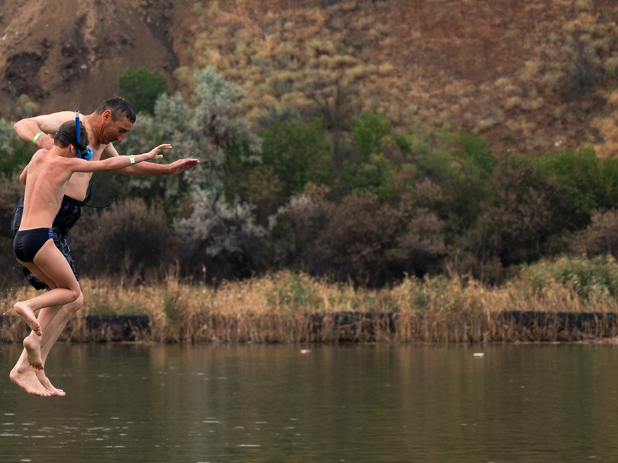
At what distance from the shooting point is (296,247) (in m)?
65.4

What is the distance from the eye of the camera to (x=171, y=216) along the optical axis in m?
64.9

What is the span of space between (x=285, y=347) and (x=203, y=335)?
2.53 metres

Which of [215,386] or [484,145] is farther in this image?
[484,145]

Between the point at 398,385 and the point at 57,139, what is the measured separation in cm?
2586

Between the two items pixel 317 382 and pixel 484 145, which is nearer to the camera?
pixel 317 382

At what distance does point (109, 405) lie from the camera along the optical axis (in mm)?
32086

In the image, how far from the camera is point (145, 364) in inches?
1683

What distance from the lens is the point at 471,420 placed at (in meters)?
29.1

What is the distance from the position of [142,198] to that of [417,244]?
11.5 meters

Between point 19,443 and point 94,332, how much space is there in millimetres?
24204

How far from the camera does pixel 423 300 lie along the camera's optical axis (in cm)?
5095

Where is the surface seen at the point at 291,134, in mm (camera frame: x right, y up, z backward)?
(-756, 4189, -72040)

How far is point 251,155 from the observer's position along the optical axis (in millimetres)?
71023

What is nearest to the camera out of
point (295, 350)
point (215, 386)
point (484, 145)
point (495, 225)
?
point (215, 386)

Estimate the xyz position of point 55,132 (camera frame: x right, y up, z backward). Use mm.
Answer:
(-1696, 666, -11067)

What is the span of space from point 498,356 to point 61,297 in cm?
3388

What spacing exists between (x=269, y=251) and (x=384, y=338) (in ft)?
48.6

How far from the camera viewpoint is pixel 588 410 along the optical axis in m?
30.7

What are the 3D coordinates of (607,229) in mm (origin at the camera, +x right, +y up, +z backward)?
(10738, 44, -60712)

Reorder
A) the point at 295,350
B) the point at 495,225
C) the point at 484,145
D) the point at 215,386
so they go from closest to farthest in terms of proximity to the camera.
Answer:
the point at 215,386 → the point at 295,350 → the point at 495,225 → the point at 484,145

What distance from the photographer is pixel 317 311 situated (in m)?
50.3

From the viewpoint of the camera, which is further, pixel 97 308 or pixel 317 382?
pixel 97 308
